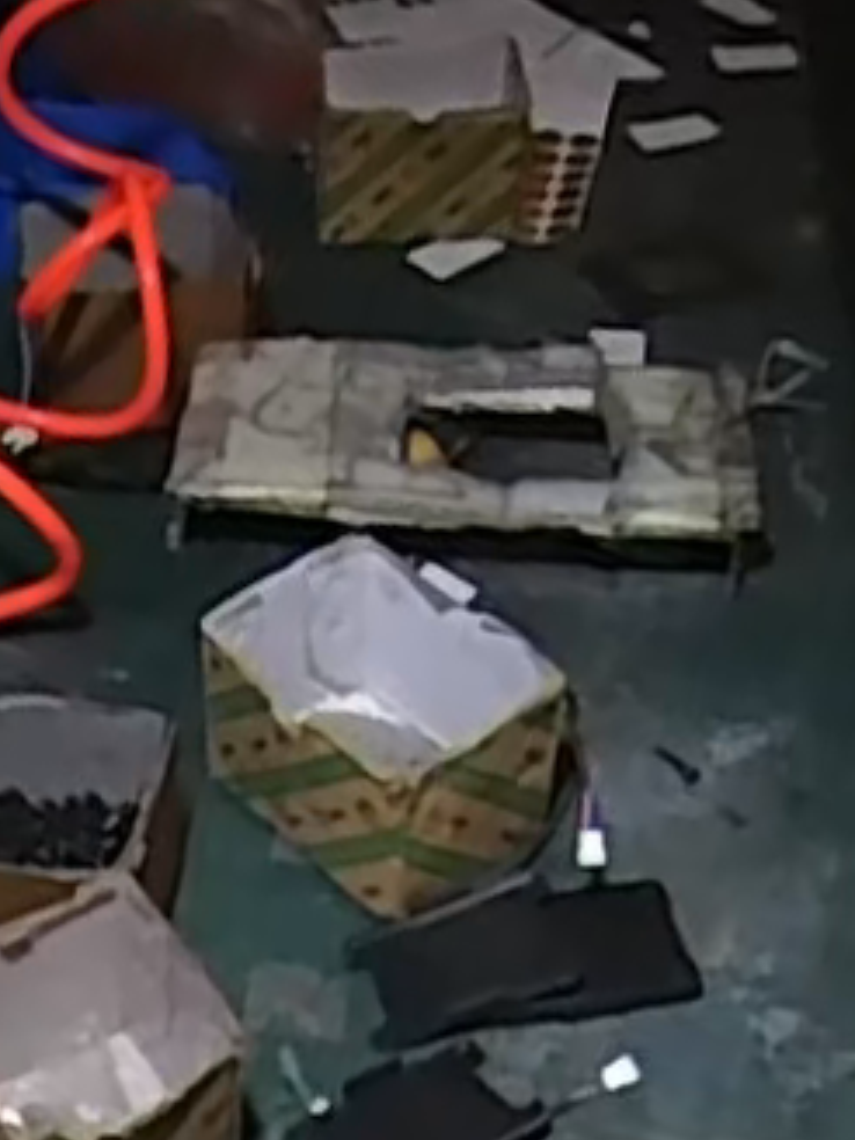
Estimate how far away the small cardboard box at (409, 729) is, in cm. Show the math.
Endpoints: (238, 590), (527, 868)
Real size ≈ 18.9 cm
Size in the image = sqrt((527 - 238)^2 + (868 - 590)^2) = 401 px
Focal length ≈ 2050 px
Distance = focal length * real size / size in the image = 2050 * 18.9 / 401 = 96.6 cm
